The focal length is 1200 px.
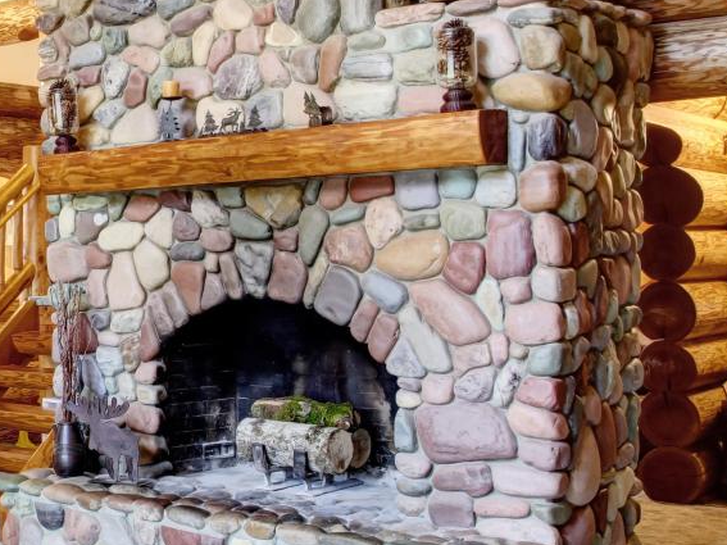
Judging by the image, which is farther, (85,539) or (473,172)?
(85,539)

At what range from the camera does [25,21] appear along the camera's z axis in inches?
395

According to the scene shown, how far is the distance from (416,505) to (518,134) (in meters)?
1.47

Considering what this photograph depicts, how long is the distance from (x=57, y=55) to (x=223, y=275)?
1468 mm

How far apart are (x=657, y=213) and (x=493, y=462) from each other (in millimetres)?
2846

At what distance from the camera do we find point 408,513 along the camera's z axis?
4700mm

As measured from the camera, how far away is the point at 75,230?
18.5ft

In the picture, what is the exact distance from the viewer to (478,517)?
4.49 m

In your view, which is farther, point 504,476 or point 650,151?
point 650,151

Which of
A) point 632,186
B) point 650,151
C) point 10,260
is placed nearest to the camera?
point 632,186

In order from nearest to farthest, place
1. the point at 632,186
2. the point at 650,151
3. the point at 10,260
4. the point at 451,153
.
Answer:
the point at 451,153 < the point at 632,186 < the point at 650,151 < the point at 10,260

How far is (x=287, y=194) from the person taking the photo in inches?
194

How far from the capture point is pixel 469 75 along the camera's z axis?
4.28 metres

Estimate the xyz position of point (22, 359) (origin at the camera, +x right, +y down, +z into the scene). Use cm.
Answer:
(-211, 54, 735)

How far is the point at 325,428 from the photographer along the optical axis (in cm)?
517

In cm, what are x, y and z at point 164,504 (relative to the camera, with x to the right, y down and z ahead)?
(-83, 97, 501)

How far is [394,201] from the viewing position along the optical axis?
15.2 feet

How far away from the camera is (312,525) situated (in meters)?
4.63

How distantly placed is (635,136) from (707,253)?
2225 millimetres

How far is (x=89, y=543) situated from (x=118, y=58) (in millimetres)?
2175

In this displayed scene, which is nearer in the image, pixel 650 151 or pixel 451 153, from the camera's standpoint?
pixel 451 153

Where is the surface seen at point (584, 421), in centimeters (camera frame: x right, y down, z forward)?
(81, 54, 452)

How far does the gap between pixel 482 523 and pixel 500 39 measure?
1766 millimetres
